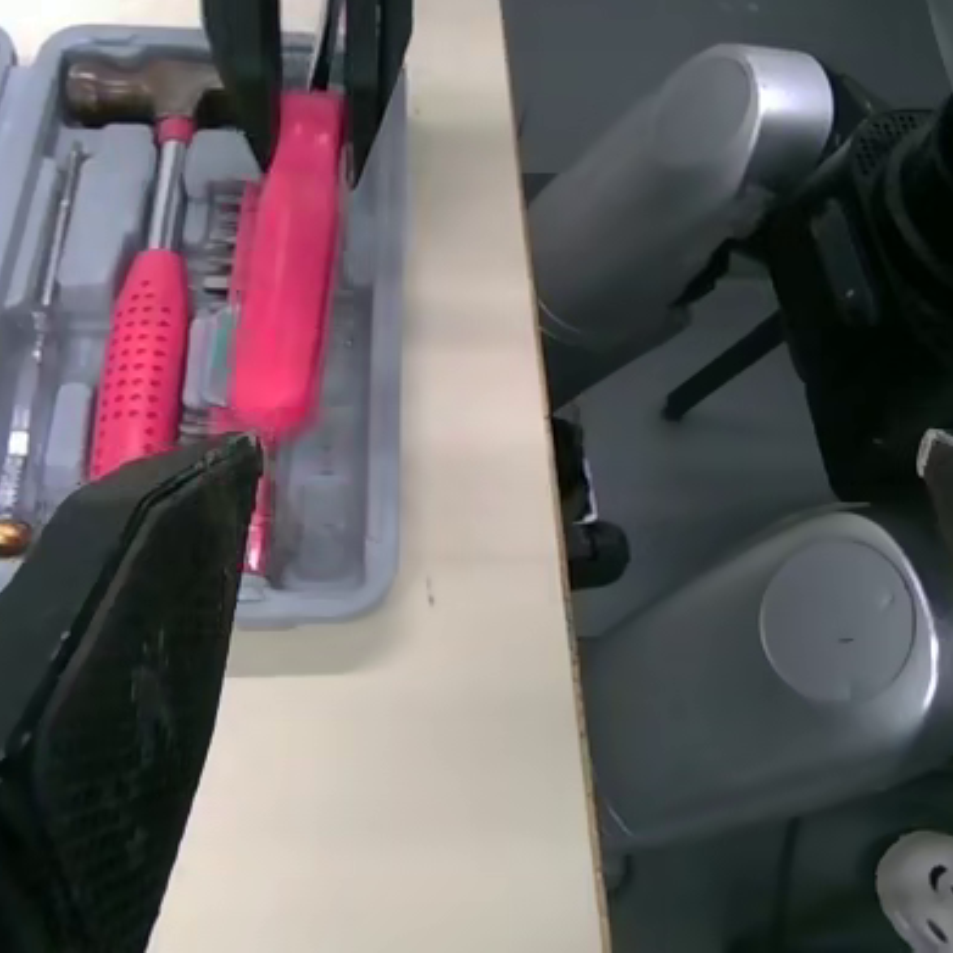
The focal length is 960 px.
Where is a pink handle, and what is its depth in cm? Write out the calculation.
Position in the image: (149, 342)
Opposite edges: (105, 360), (185, 370)
Apparent size = sqrt((185 - 105)**2 + (370 - 360)**2) = 81 px
Actual size ~ 2.1 cm
Depth = focal length * actual size / apparent size = 960 * 2.1 / 81 = 24.9 cm
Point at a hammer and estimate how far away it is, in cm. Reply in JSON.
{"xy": [159, 93], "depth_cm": 30.5}
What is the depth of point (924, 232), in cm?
31.7
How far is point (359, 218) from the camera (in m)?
0.290
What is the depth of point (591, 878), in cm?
22.2
